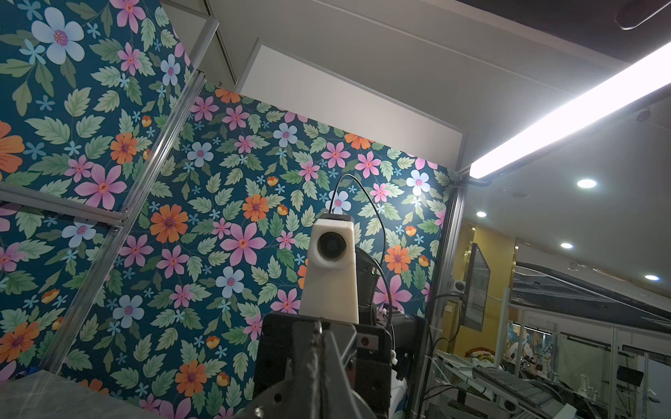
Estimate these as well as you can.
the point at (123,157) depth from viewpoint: 68 centimetres
